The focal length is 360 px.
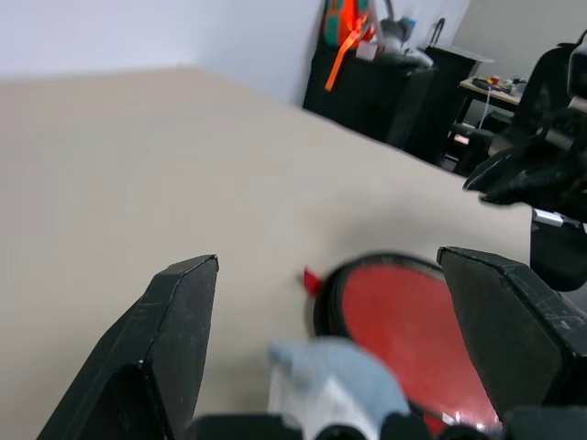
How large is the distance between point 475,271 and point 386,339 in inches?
8.06

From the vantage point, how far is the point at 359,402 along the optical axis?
0.163m

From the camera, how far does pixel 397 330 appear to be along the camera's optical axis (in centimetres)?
29.1

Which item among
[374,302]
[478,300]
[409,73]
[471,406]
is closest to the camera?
[478,300]

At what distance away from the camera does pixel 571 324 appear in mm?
63

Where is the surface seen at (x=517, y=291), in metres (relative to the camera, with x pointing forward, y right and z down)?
(0.073, 0.045, 0.014)

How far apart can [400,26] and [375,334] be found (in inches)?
48.65

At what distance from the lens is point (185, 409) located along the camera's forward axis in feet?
0.237

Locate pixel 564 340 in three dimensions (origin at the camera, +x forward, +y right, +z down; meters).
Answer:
(0.061, 0.046, 0.020)

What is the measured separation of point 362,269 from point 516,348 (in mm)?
263

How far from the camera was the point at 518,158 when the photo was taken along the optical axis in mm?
249

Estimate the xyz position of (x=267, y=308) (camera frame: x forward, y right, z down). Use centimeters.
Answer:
(29.1, -2.3, 6.8)

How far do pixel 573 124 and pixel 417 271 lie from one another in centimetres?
17.7

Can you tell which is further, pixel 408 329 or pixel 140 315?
pixel 408 329

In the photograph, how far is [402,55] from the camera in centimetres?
114.4

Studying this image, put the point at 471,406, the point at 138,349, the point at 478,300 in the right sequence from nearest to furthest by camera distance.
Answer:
1. the point at 138,349
2. the point at 478,300
3. the point at 471,406

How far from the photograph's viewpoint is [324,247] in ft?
1.225

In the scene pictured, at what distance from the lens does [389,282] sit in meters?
0.335

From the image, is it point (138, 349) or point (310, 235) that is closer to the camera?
point (138, 349)

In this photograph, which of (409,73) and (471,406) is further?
(409,73)

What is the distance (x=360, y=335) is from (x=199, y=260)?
7.89 inches

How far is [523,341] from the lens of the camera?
0.070 m

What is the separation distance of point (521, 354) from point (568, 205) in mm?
219
